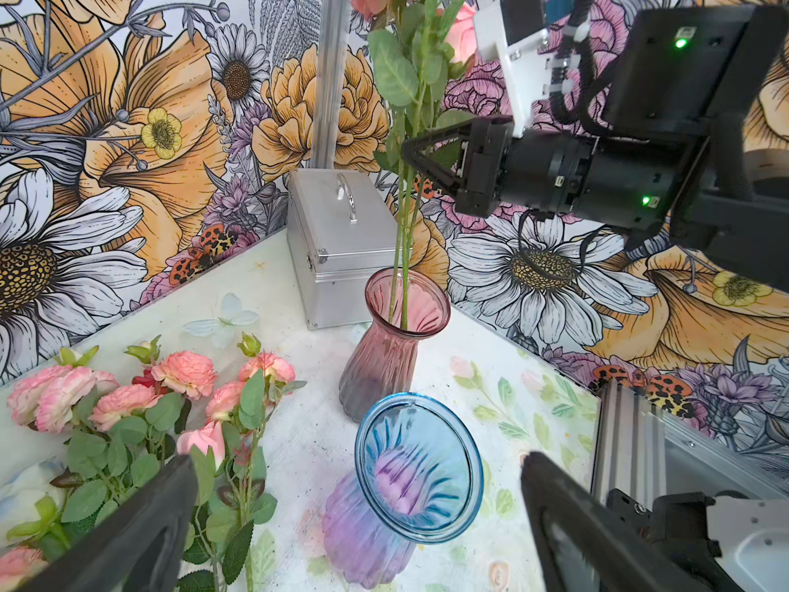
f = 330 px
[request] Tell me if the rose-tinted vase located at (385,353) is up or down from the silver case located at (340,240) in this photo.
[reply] down
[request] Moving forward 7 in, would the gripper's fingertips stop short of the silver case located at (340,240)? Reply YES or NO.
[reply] YES
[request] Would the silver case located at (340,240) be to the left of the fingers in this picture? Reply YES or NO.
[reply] YES
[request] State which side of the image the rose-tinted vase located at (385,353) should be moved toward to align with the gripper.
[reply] left
